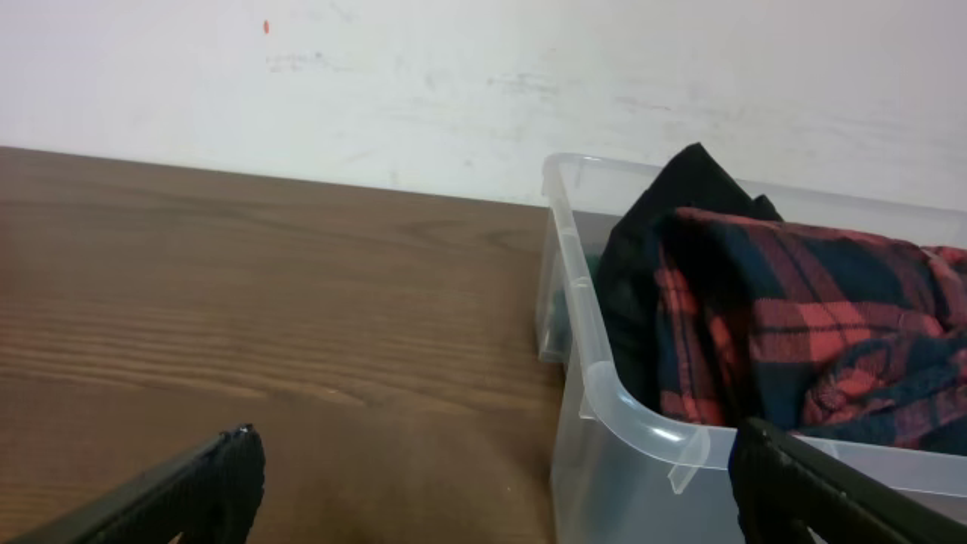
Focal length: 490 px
1. Lateral offset, tool tip to the container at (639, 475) (cm)? A rough figure will do.
6 centimetres to the right.
2. Measure how far the plaid shirt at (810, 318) is from the gripper's fingertips. (Unit: cm) A rough figure will do.
About 18 centimetres.
